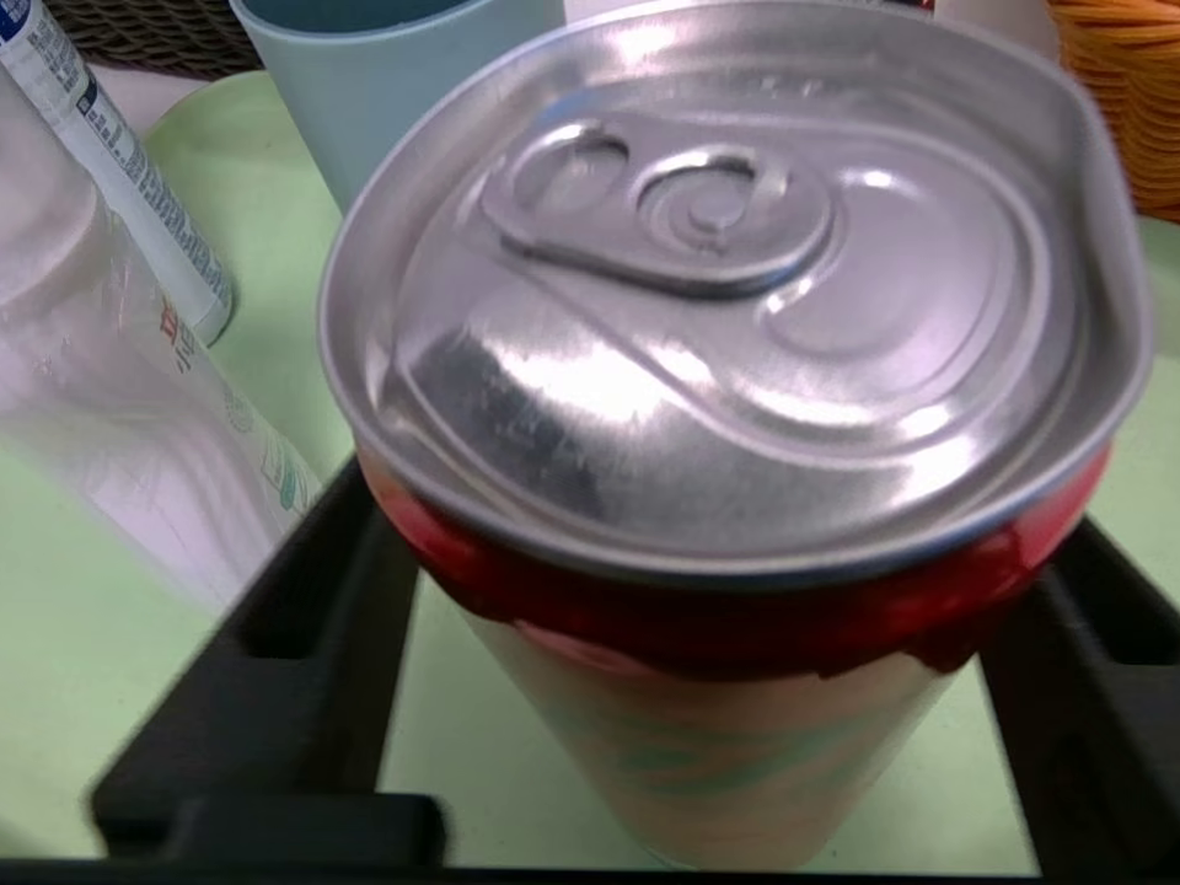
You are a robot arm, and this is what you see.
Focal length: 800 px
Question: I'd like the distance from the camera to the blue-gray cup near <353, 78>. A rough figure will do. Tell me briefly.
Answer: I'd estimate 16 centimetres.

